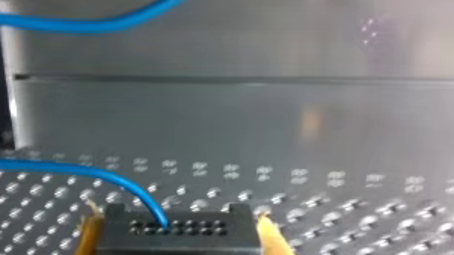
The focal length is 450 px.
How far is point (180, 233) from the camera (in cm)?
11.8
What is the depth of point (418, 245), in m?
0.257
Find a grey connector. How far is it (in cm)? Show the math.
Position in the image: (177, 236)
Endpoints: (97, 241), (260, 241)
Span in pixels = 260 - 97 = 163 px
Physical span ~ 4.1 cm
Depth = focal length * physical span / span in pixels = 450 * 4.1 / 163 = 11.3 cm
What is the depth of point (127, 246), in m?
0.113
